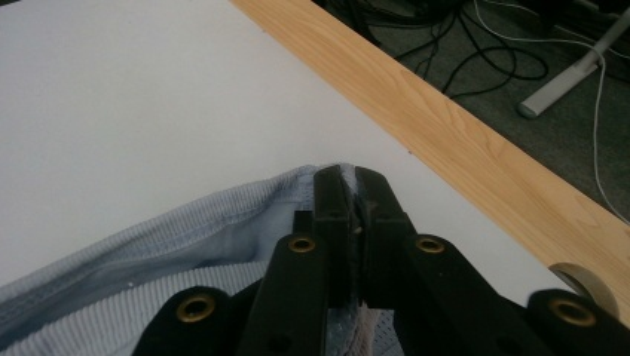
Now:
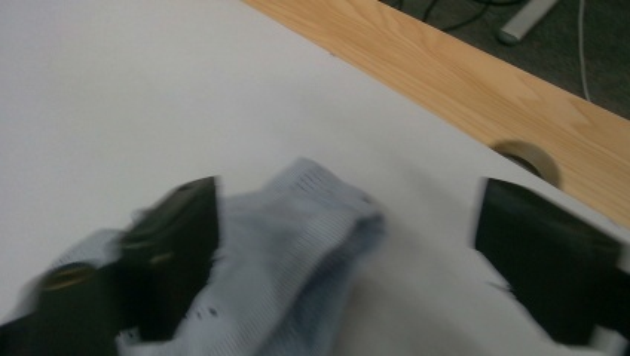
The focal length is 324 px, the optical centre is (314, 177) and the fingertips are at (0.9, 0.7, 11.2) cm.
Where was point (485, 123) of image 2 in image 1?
[545, 241]
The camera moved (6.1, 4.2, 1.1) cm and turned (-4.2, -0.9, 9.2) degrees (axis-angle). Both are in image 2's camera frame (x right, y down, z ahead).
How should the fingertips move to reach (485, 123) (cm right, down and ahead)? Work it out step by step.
Same point in image 1: (545, 241)
Lens distortion: small
With the camera's turn undone = (545, 241) rotated by (4.2, 0.9, -9.2) degrees = (556, 179)
Disparity in x = 556 - 485 = 71 px
Pixels from centre = 556 - 314 = 242 px
Depth = (focal length · move right - pixels from centre · move ahead) / disparity = (324 · 6.1 - 242 · 1.1) / 71 = (1976.4 - 266.2) / 71 = 1710.2 / 71 = 24.1 cm
Right of the camera = (x - centre x) · depth / focal length = (485 - 314) · 24.1 / 324 = 12.7 cm
Down from the camera = (y - centre y) · depth / focal length = (123 - 177) · 24.1 / 324 = -4.0 cm
Offset = (right, down, depth) - fingertips = (12.7, -4.0, 24.1) - (0.9, 0.7, 11.2) = (11.8, -4.7, 12.9) cm
Would the fingertips close on that exact spot? no
